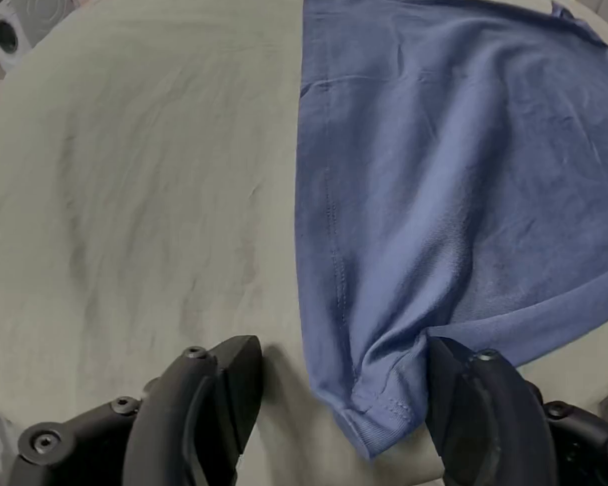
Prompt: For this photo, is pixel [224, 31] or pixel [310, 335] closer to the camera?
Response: The nearer to the camera, of pixel [224, 31] and pixel [310, 335], is pixel [310, 335].

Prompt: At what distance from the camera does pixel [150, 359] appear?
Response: From the viewpoint of this photo, pixel [150, 359] is 11.7 cm away.

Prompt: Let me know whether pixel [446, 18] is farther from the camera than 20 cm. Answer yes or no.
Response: Yes

